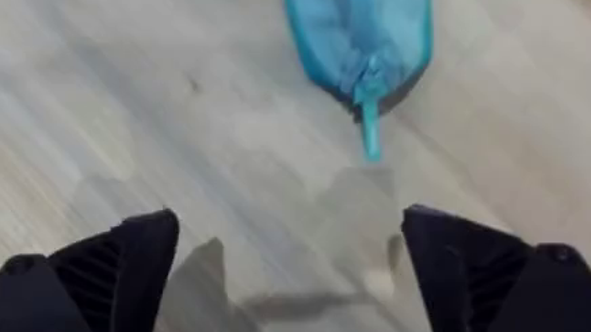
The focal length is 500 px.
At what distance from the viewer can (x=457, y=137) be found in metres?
0.30

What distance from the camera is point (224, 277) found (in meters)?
0.28

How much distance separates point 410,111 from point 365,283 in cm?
10.6

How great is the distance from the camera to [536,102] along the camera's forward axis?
30.4cm

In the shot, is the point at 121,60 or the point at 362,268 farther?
the point at 121,60

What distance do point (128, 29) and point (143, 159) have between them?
83mm

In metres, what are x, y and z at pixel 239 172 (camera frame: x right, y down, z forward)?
(-0.033, 0.004, 0.291)

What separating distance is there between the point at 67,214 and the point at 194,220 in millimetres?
74

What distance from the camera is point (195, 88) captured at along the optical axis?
0.30 m

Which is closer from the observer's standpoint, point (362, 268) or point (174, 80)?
point (362, 268)

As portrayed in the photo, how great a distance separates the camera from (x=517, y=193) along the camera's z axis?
0.956 ft

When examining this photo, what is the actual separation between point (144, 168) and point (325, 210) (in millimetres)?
109

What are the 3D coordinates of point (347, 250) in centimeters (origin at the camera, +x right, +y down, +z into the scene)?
(3.0, 4.8, 28.3)

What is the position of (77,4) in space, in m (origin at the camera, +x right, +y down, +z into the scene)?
(-0.135, -0.100, 0.310)

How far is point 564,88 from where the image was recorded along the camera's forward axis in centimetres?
30.6

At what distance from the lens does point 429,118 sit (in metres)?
0.30

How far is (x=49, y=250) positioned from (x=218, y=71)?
0.14 metres

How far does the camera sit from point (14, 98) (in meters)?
0.30

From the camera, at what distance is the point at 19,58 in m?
0.30

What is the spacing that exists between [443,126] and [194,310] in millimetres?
181
